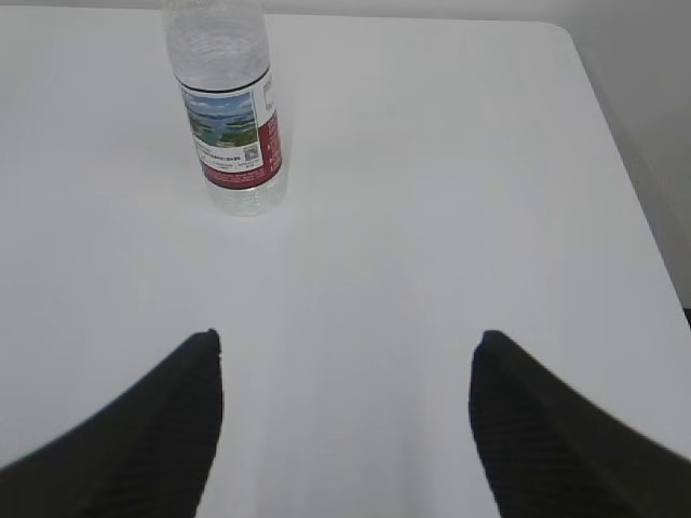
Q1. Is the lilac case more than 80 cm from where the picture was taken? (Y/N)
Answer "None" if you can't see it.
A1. None

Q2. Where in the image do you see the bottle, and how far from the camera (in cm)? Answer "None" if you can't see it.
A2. [229, 107], 34.2 cm

